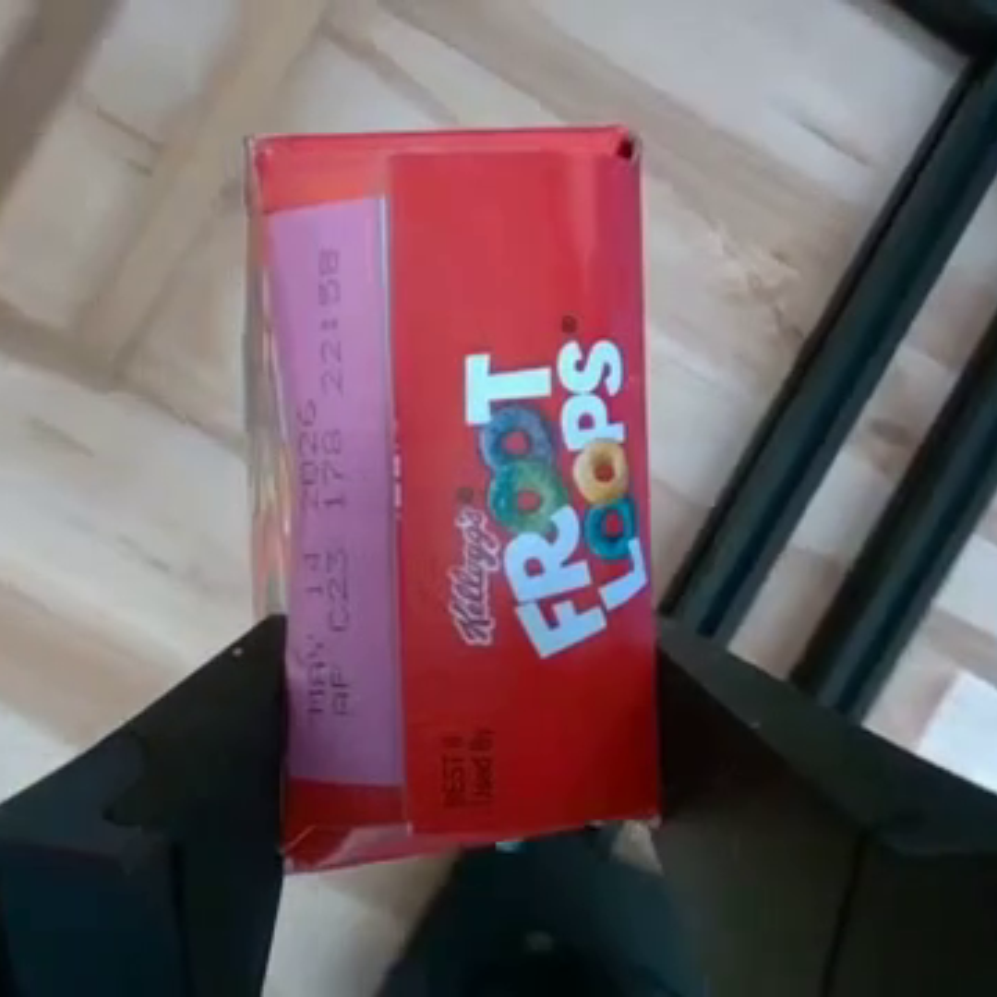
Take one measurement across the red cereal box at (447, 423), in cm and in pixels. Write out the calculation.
Actual size ≈ 6.6 cm
Edges: (437, 134), (463, 842)
Size in pixels = √((463 − 437)² + (842 − 134)²) = 708 px
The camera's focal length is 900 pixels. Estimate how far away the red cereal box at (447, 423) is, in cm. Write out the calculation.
Distance from the camera = focal length × actual size ÷ size in pixels = 900 × 6.6 ÷ 708 = 8.4 cm
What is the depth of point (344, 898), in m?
0.277
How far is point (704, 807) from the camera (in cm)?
8.0
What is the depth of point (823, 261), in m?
0.297
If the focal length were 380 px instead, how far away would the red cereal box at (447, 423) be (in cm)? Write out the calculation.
Distance from the camera = focal length × actual size ÷ size in pixels = 380 × 6.6 ÷ 708 = 3.5 cm
